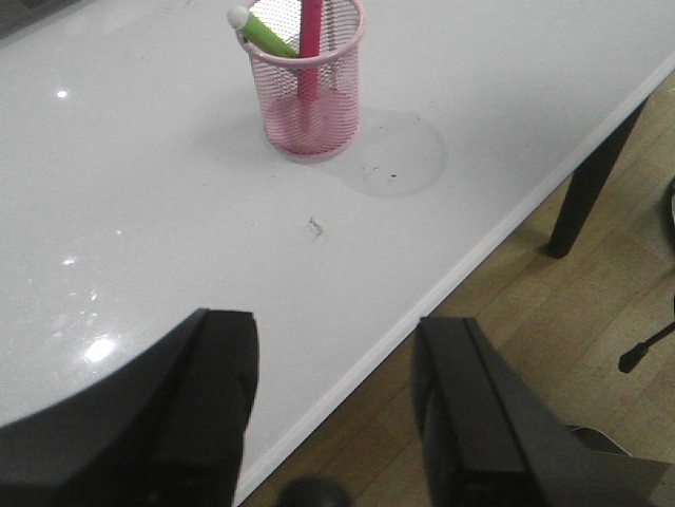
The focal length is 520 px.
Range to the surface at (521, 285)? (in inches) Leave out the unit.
46.6
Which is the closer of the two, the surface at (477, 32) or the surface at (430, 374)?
surface at (430, 374)
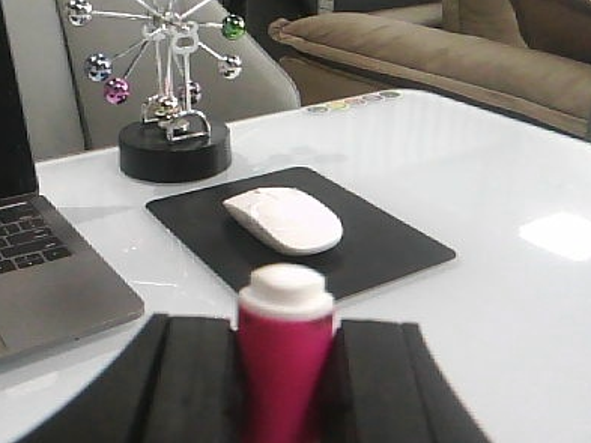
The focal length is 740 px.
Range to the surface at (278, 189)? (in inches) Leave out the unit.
23.2
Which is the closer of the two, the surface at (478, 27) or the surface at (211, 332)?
surface at (211, 332)
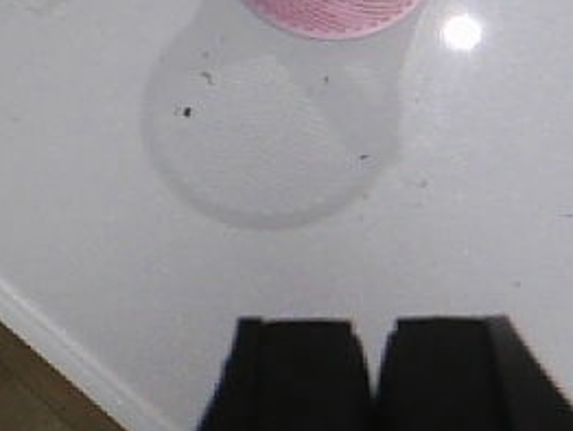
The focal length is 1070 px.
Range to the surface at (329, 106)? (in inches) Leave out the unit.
15.2
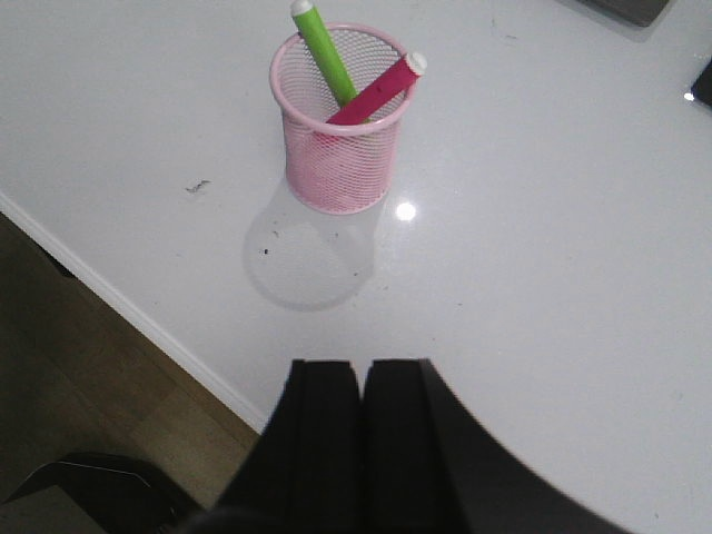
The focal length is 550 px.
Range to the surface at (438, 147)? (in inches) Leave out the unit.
17.2
